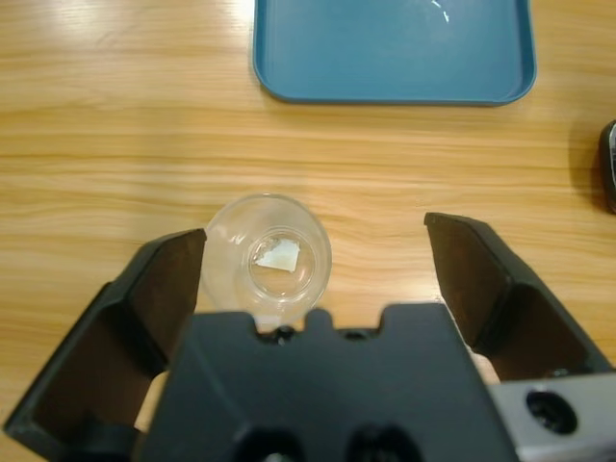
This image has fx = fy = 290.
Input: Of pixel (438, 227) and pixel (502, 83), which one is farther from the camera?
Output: Pixel (502, 83)
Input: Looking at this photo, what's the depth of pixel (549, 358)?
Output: 6.5 cm
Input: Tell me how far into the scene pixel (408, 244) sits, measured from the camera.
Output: 23.6 cm
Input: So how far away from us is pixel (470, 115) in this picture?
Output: 24.4 cm
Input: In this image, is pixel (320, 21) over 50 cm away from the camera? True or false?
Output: False
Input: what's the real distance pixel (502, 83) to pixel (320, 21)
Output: 16.7 cm
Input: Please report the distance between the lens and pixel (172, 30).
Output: 25.3 cm
